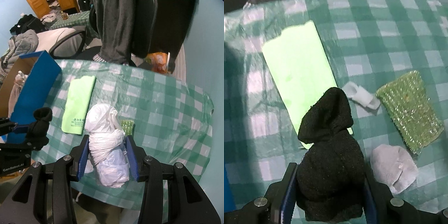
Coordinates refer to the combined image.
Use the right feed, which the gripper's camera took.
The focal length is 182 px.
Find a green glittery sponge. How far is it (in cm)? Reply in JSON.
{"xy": [411, 110], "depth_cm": 22.9}
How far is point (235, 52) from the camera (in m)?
0.23
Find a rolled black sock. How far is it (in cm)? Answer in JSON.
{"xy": [328, 152], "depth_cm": 9.9}
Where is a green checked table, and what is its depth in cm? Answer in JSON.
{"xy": [402, 24], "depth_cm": 25.8}
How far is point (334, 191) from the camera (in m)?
0.09
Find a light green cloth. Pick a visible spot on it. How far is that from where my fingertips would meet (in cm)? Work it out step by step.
Where the fingertips would meet: pixel (327, 167), depth ≈ 13.1 cm
Light green cloth: pixel (299, 69), depth ≈ 23.5 cm
Forward = object depth - fingertip depth = 23.5 - 13.1 = 10.4 cm
Right of the fingertips ≈ -3.7 cm
Down from the fingertips ≈ -10.3 cm
Distance = √(forward² + right² + down²) = √(10.4² + (-3.7)² + (-10.3)²) = 15.1 cm
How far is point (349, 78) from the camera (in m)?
0.24
